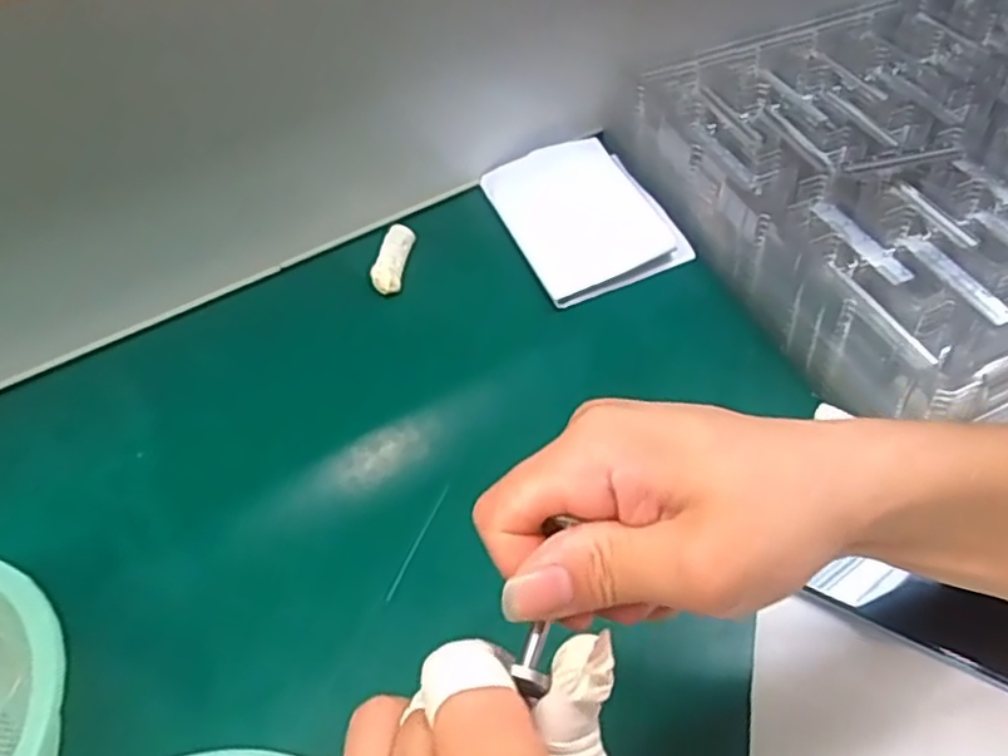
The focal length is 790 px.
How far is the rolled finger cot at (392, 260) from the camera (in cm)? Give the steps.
Endpoints: (403, 224), (381, 295)
True span ≈ 5.3 cm
Apparent span = √((403 − 381)² + (295 − 224)²) = 74 px
Distance from the camera = focal length × true span ÷ apparent span = 790 × 5.3 ÷ 74 = 56.6 cm
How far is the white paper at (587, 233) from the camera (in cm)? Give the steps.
Endpoints: (542, 147), (628, 284)
True span ≈ 12.0 cm
Apparent span = √((628 − 542)² + (284 − 147)²) = 162 px
Distance from the camera = focal length × true span ÷ apparent span = 790 × 12.0 ÷ 162 = 58.5 cm
